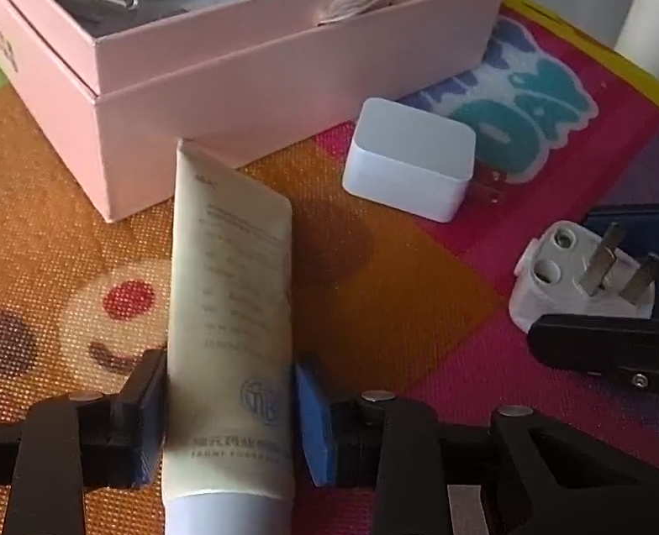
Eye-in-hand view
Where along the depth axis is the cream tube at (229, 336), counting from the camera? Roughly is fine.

6 inches

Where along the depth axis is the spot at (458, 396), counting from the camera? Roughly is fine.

7 inches

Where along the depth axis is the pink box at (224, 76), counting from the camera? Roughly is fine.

7 inches

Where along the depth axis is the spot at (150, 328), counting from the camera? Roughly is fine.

7 inches

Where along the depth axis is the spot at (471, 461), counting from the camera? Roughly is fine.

4 inches

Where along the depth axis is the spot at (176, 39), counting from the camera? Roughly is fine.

6 inches

